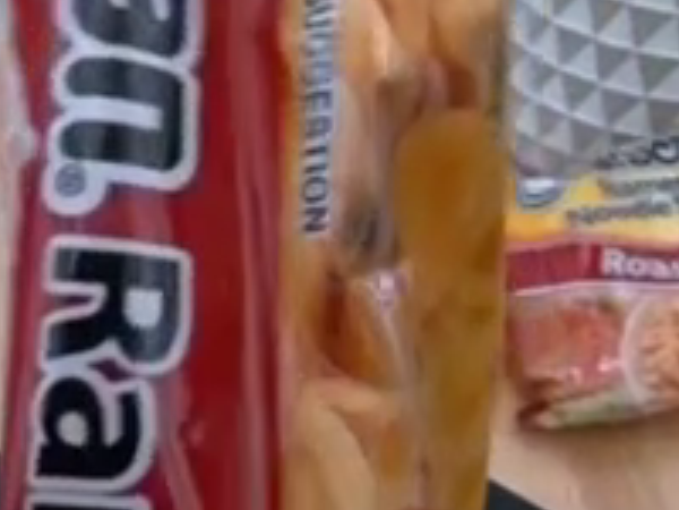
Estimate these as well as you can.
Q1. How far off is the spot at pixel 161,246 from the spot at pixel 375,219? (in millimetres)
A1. approximately 14 mm

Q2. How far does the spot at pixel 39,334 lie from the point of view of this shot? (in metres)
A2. approximately 0.065 m

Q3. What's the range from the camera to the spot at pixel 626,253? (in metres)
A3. approximately 0.400 m

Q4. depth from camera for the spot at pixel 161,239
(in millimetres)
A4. approximately 66 mm

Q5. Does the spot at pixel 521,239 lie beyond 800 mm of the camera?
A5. no

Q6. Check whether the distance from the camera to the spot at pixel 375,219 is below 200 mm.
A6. yes

